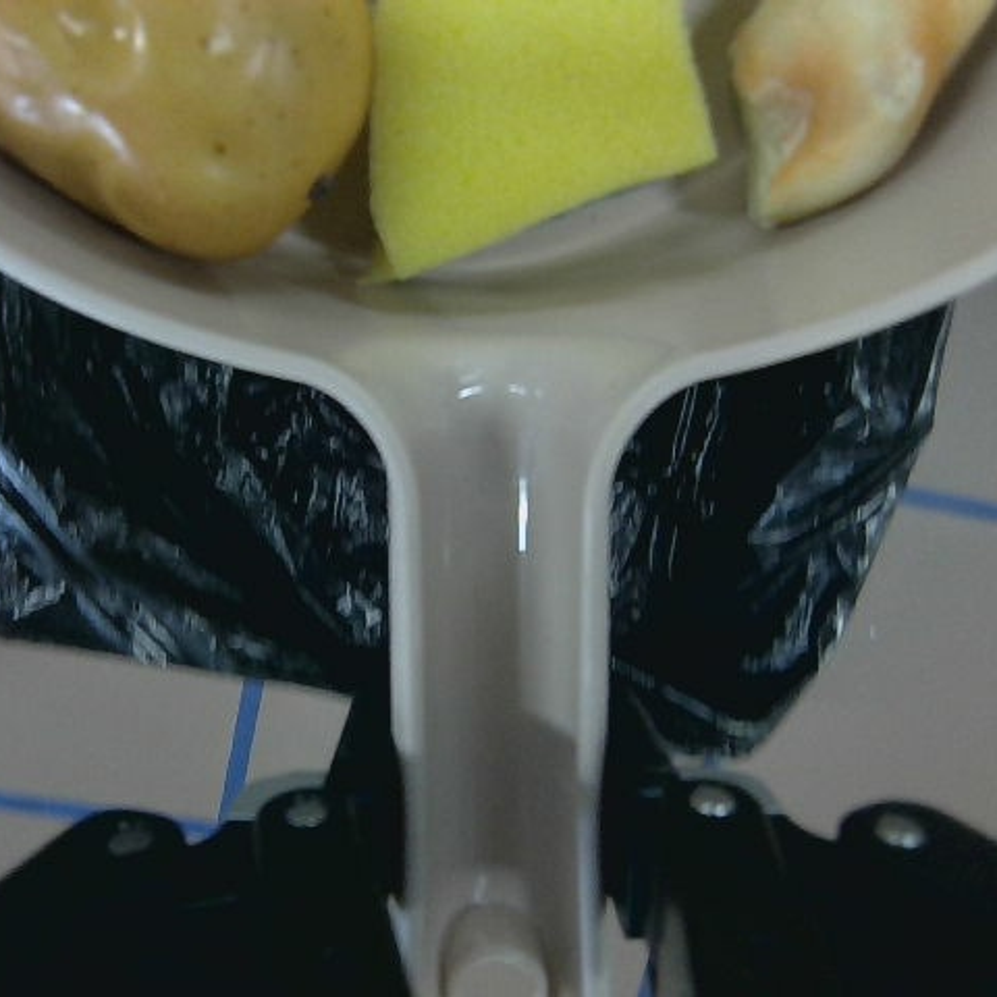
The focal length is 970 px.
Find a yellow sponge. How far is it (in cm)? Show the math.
Pixel: (530, 106)
Opposite edges: (370, 140), (713, 140)
Span in the image = 713 − 370 = 343 px
True span ≈ 6.0 cm
Depth = focal length × true span / span in the image = 970 × 6.0 / 343 = 17.0 cm
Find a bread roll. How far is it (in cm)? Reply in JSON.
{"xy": [842, 94], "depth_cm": 16.2}
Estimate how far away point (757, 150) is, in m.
0.170
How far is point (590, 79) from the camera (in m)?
0.163
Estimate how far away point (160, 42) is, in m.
0.148
